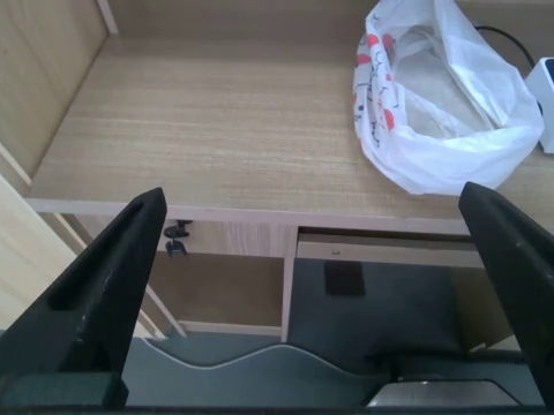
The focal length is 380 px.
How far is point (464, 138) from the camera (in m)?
0.358
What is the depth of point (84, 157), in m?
0.446
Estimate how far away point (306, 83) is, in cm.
52.5
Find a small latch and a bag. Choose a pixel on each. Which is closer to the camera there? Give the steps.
Small latch: pixel (176, 235), depth ≈ 45.7 cm
Bag: pixel (440, 98), depth ≈ 50.7 cm
Depths: 45.7 < 50.7
Answer: small latch
